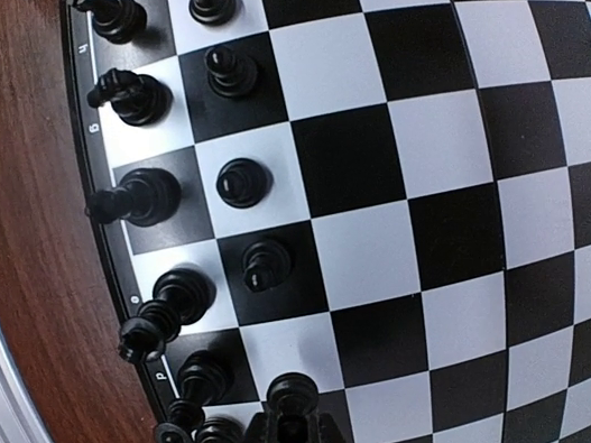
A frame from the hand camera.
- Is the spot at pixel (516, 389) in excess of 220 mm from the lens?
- no
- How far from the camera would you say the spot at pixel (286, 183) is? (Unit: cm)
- 11.9 cm
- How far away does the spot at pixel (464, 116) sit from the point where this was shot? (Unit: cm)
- 11.3 cm
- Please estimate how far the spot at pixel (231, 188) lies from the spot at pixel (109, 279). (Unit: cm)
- 6.0 cm
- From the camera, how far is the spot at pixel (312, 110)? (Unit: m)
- 0.116 m
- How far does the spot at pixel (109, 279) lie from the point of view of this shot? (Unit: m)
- 0.127 m
